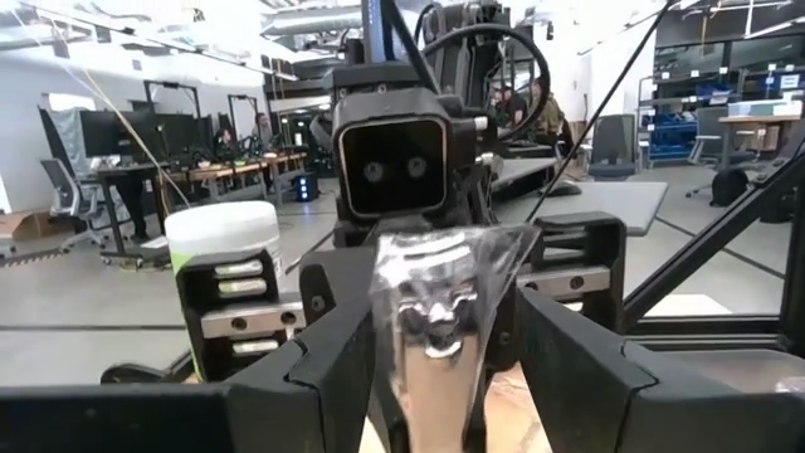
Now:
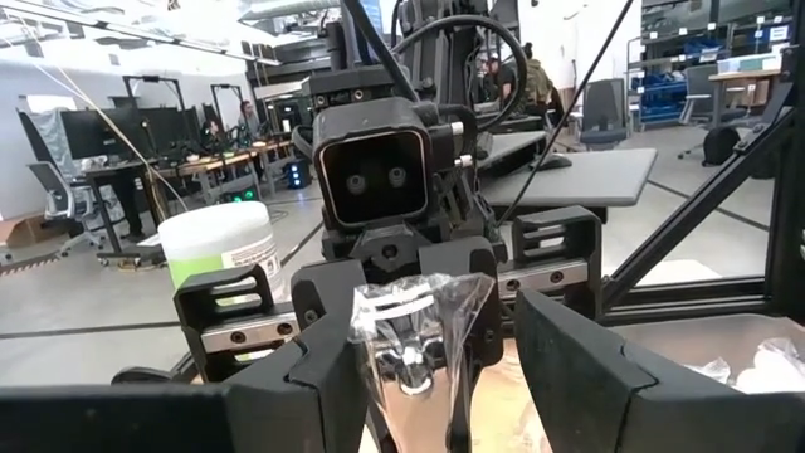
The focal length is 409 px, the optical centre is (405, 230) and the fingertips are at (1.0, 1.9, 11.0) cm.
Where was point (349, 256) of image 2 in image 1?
[361, 245]
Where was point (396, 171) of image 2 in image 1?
[416, 162]
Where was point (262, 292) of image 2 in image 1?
[267, 277]
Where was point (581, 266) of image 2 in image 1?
[603, 272]
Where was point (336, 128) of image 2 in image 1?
[358, 112]
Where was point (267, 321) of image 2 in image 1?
[271, 309]
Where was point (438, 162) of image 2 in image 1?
[459, 157]
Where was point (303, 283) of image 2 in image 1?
[312, 268]
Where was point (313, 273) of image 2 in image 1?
[324, 257]
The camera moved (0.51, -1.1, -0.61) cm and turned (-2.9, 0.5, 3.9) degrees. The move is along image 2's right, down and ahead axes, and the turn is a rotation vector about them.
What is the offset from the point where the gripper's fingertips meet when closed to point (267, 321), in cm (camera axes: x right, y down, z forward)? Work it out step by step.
In image 1: (271, 309)
Lens distortion: small
Corrected for the turn = (271, 309) rotated by (2.9, -0.5, -3.9) degrees = (273, 297)
Shift in y = 297 - 321 = -24 px
Pixels from centre = 297 - 230 = 67 px
Depth = (focal length × move down - pixels from centre × move ahead) / shift = (409 × (-1.1) - 67 × (-0.61)) / (-24) = (-449.9 - (-40.87)) / (-24) = -409.03 / (-24) = 17.0 cm
Right of the camera = (x - centre x) × depth / focal length = (267 - 405) × 17.0 / 409 = -5.7 cm
Down from the camera = (y - centre y) × depth / focal length = (321 - 230) × 17.0 / 409 = 3.8 cm
Offset = (right, down, depth) - fingertips = (-5.7, 3.8, 17.0) - (1.0, 1.9, 11.0) = (-6.7, 1.9, 6.0) cm
Between the fingers? no
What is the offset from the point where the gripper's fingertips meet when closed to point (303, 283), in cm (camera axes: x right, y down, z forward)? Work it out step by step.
In image 1: (312, 268)
Lens distortion: small
Corrected for the turn = (312, 268) rotated by (2.9, -0.5, -3.9) degrees = (311, 254)
Shift in y = 254 - 283 = -29 px
Pixels from centre = 254 - 230 = 24 px
Depth = (focal length × move down - pixels from centre × move ahead) / shift = (409 × (-1.1) - 24 × (-0.61)) / (-29) = (-449.9 - (-14.64)) / (-29) = -435.26 / (-29) = 15.0 cm
Right of the camera = (x - centre x) × depth / focal length = (303 - 405) × 15.0 / 409 = -3.7 cm
Down from the camera = (y - centre y) × depth / focal length = (283 - 230) × 15.0 / 409 = 1.9 cm
Offset = (right, down, depth) - fingertips = (-3.7, 1.9, 15.0) - (1.0, 1.9, 11.0) = (-4.7, 0.0, 4.0) cm
Between the fingers? no
